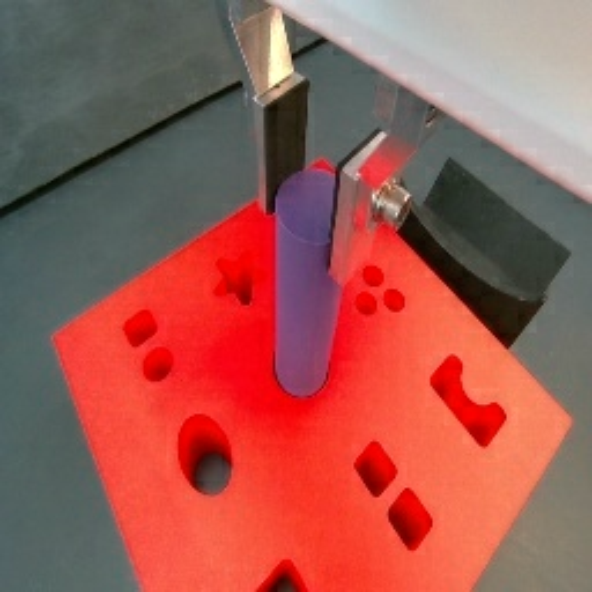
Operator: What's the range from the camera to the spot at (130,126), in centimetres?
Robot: 36.9cm
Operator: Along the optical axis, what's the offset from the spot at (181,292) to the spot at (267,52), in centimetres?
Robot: -12.0cm
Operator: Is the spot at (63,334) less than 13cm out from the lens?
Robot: No
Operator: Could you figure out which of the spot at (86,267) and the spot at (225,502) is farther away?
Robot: The spot at (86,267)
